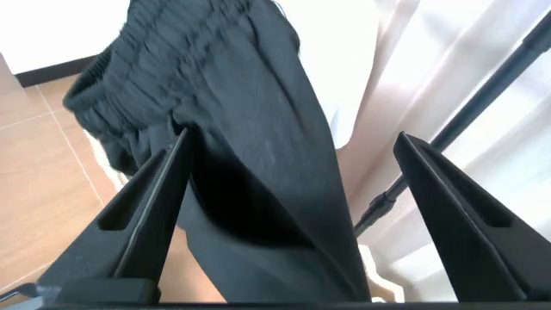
> Looking at this photo, what's the depth of point (53,250)?
Roughly 40.7 in
> Next: depth of point (65,190) minus depth of point (502,169).
Roughly 22.5 in
> Is point (35,33) nearer to the camera than point (463,119), or the other way round?
Point (463,119)
> Determine the distance from point (35,33) to point (65,190).
Roughly 30.7 in
